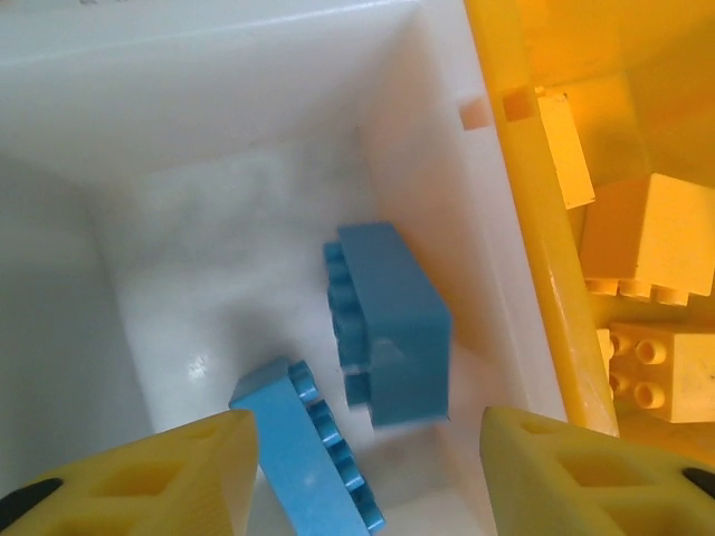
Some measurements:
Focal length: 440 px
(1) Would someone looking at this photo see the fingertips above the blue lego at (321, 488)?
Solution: Yes.
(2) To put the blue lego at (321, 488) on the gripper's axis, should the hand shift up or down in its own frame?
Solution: Move down.
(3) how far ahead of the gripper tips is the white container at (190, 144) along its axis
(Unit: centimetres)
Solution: About 7.0 cm, forward only.
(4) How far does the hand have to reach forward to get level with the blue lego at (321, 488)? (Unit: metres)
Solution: About 0.017 m.
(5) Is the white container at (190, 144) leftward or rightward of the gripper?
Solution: Left, no doubt.
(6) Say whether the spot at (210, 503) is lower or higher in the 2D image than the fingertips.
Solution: The spot at (210, 503) is lower in the 2D image.
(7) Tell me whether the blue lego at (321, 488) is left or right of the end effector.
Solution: Going by the photo, left.
